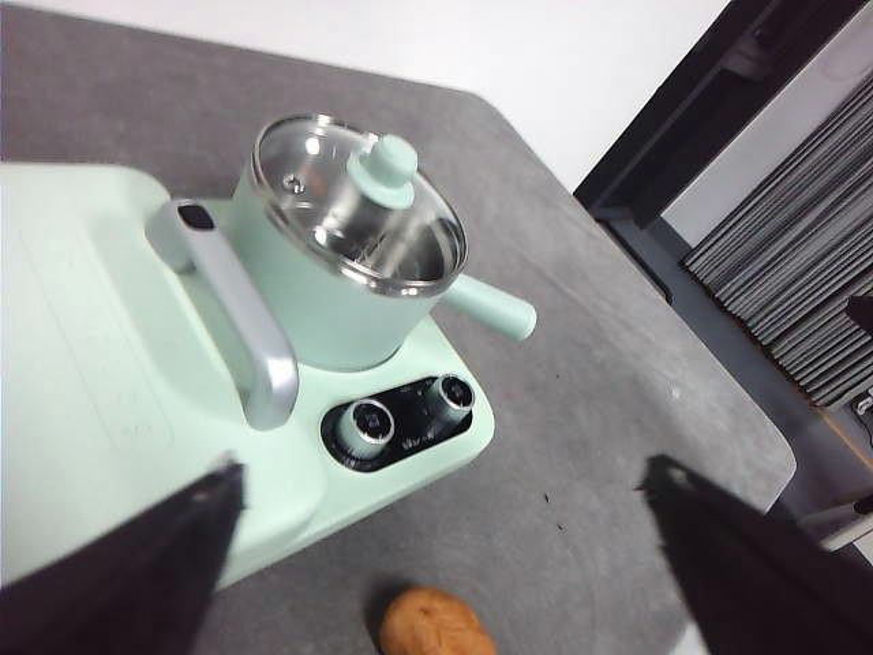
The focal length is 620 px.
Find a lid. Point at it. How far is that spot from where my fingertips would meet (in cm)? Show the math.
Where the fingertips would meet: pixel (451, 476), depth ≈ 12.3 cm
Lid: pixel (347, 191), depth ≈ 40.1 cm
Ahead = object depth − fingertip depth = 40.1 − 12.3 = 27.8 cm
Right of the fingertips ≈ -6.6 cm
Down from the fingertips ≈ -11.8 cm
Total distance = √(ahead² + right² + down²) = √(27.8² + (-6.6)² + (-11.8)²) = 30.9 cm
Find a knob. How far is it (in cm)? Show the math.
Pixel: (364, 429)
Edge pixels: (343, 450), (385, 408)
Apparent span = √((385 − 343)² + (450 − 408)²) = 59 px
True span ≈ 3.7 cm
Distance from the camera = focal length × true span / apparent span = 620 × 3.7 / 59 = 38.9 cm
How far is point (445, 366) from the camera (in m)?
0.490
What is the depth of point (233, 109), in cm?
65.3
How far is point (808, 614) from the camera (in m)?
0.075
